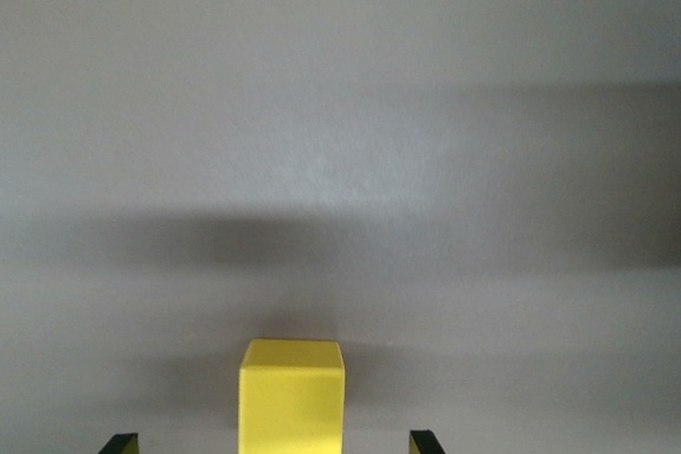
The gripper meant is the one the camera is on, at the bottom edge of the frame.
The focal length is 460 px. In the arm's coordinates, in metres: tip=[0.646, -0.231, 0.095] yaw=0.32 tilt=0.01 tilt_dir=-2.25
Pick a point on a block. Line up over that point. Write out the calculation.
Block: pixel (290, 402)
Going straight down, the gripper lands at: (281, 385)
Error right in the image ≈ 0.003 m
Error up in the image ≈ -0.009 m
Image right, in the arm's axes = (cos(yaw), sin(yaw)) = (cos(0.32), sin(0.32)) = (0.949, 0.315)
Image up, in the arm's axes = (-sin(yaw), cos(yaw)) = (-0.315, 0.949)
Move = error right × image right + error up × image up = 0.003 × (0.949, 0.315) + (-0.009) × (-0.315, 0.949) = (0.006, -0.008) m
Goal = tip + move = (0.646, -0.231) + (0.006, -0.008) = (0.652, -0.239) m
Length of the move = √(0.006² + (-0.008)²) = 0.010 m
Lined up before the move (within 0.02 m)? 0.010 < 0.02, so yes
